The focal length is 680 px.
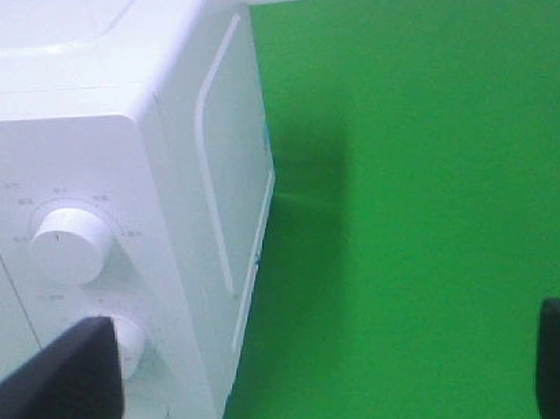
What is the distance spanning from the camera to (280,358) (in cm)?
49.7

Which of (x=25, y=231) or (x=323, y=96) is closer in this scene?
(x=25, y=231)

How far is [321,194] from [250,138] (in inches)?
4.90

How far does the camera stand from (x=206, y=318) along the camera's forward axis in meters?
0.42

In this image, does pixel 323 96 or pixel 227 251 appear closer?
pixel 227 251

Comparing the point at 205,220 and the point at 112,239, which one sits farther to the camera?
the point at 205,220

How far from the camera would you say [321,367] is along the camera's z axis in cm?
48.6

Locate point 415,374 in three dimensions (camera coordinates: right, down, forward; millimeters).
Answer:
(93, 113, 472)

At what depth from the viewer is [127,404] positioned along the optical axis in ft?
1.42

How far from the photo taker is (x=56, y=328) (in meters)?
0.40

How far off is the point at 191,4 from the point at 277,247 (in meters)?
0.24

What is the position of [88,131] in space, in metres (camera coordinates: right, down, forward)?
(-0.088, -0.036, 0.318)

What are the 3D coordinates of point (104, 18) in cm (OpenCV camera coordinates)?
(-10.0, -11.0, 39.4)

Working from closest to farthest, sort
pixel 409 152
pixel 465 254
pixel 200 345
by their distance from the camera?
pixel 200 345
pixel 465 254
pixel 409 152

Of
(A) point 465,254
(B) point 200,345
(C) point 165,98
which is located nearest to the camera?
(C) point 165,98

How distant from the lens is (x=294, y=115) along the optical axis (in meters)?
0.76

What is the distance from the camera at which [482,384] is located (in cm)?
46.1

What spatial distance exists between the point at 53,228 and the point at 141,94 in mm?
77

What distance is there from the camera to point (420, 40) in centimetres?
87.1

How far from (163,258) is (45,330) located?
92mm

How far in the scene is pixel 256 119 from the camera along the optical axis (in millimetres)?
562

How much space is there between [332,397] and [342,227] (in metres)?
0.17

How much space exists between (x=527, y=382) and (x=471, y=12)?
2.016ft
